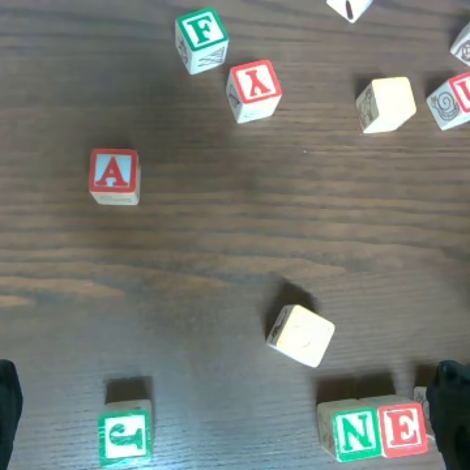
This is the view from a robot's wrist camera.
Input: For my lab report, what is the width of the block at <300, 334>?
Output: 0.036 meters
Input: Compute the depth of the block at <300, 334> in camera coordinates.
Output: 0.270 meters
